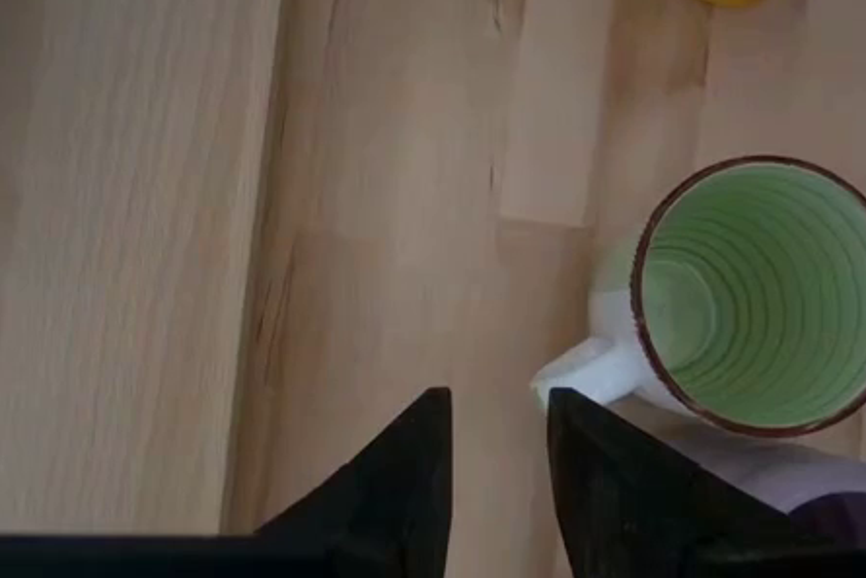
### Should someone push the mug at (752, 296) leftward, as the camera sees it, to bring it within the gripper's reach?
Yes.

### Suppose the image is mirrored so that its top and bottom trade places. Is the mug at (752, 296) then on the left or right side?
Right.

